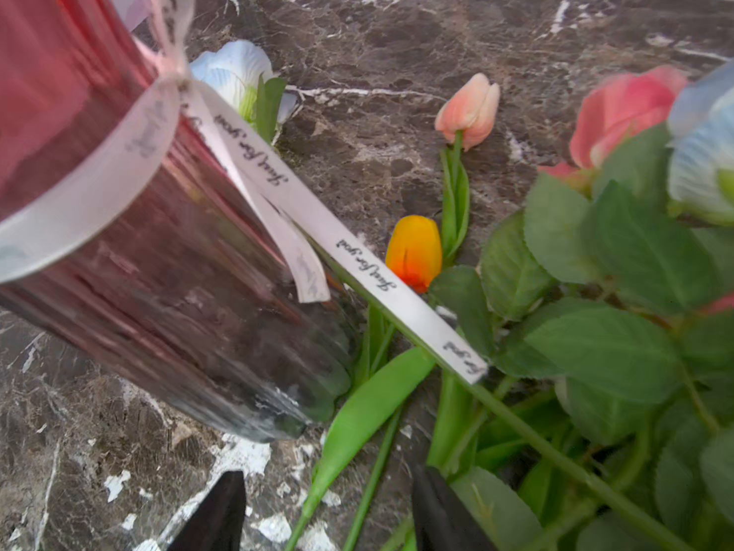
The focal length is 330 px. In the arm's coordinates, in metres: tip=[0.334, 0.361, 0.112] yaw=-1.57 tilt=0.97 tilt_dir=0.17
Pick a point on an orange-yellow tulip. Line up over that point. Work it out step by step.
Orange-yellow tulip: pixel (413, 254)
Spot straight below the gripper: (366, 490)
Error right in the picture: about 0.037 m
Error up in the picture: about 0.114 m
Picture right, in the arm's axes = (cos(yaw), sin(yaw)) = (cos(-1.57), sin(-1.57)) = (0.001, -1.000)
Picture up, in the arm's axes = (-sin(yaw), cos(yaw)) = (1.000, 0.001)
Move = error right * picture right + error up * picture up = 0.037 * (0.001, -1.000) + 0.114 * (1.000, 0.001) = (0.114, -0.037) m
New position = tip + move = (0.334, 0.361) + (0.114, -0.037) = (0.448, 0.324) m
Distance to move = sqrt(0.114^2 + (-0.037)^2) = 0.120 m
Lined up to begin with (within 0.02 m)? 0.120 >= 0.02, so no
